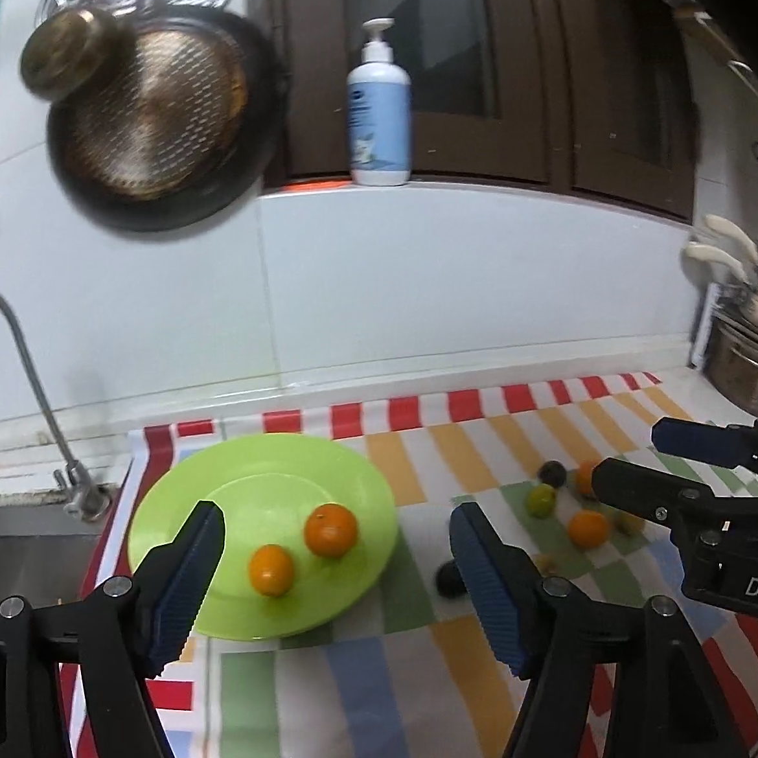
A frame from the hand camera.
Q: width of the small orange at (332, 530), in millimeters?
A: Approx. 38 mm.
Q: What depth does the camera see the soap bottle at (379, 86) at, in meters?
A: Approx. 0.279 m.
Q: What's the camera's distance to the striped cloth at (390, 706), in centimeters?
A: Approx. 18.3 cm.
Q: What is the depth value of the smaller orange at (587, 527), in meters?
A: Approx. 0.256 m.
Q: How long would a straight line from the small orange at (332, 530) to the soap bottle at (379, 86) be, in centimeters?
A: Approx. 38.3 cm.
